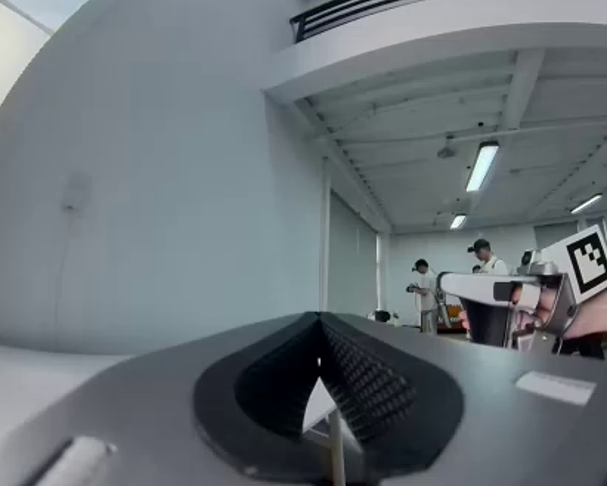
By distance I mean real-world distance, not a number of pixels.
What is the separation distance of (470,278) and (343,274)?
325.0 cm

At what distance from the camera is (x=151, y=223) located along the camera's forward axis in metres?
0.86

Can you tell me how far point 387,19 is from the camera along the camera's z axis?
99.5 cm

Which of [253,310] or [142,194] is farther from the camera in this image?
[253,310]

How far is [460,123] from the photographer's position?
6.025 ft

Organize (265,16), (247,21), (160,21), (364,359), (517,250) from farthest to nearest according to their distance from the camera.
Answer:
(517,250)
(265,16)
(247,21)
(160,21)
(364,359)

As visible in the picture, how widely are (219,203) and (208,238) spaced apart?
20.6cm

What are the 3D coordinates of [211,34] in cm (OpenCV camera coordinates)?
(-62.3, -128.8, 97.8)

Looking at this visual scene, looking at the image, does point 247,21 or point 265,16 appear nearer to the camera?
point 247,21

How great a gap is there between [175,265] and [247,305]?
1.791 ft

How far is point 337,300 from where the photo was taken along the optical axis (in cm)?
315.2

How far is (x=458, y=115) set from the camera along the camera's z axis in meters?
1.75

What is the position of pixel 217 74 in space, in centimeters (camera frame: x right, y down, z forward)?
(-55.6, -101.5, 108.2)

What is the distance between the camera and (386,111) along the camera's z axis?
1875 millimetres

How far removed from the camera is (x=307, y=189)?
2.10 m

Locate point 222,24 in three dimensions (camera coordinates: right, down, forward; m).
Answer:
(-0.600, -1.456, 1.023)

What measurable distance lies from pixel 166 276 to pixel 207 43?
135.7 cm

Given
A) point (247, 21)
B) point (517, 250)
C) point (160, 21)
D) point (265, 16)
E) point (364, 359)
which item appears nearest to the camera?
point (364, 359)

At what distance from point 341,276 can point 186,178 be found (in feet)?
9.00

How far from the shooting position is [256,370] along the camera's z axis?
0.07 m

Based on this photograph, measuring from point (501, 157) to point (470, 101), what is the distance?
117.6cm

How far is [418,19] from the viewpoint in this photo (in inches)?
34.83

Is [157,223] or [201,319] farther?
[201,319]
